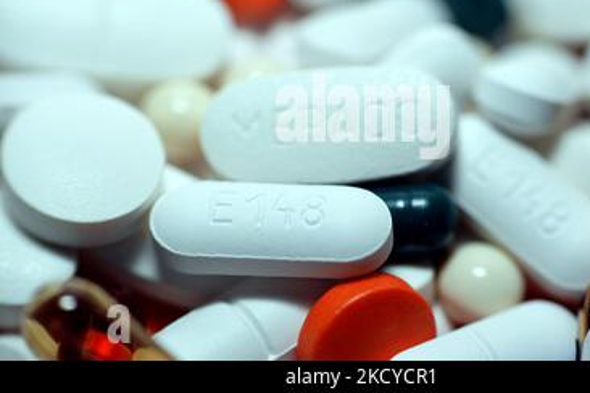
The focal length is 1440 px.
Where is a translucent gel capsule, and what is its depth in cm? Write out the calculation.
Position in the image: (84, 326)
Endpoints: (26, 311), (170, 356)
Span in pixels = √((170 − 26)² + (356 − 311)²) = 151 px
Actual span ≈ 1.1 cm
Depth = focal length × actual span ÷ span in pixels = 1440 × 1.1 ÷ 151 = 10.5 cm
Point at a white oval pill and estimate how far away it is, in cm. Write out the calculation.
Position in the image: (328, 126)
Endpoints: (202, 136), (453, 116)
Span in pixels = √((453 − 202)² + (136 − 116)²) = 252 px
Actual span ≈ 1.9 cm
Depth = focal length × actual span ÷ span in pixels = 1440 × 1.9 ÷ 252 = 10.9 cm
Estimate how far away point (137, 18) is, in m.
0.121
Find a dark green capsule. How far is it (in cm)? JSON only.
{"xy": [419, 218], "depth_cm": 10.6}
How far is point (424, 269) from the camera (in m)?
0.110
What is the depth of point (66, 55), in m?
0.119
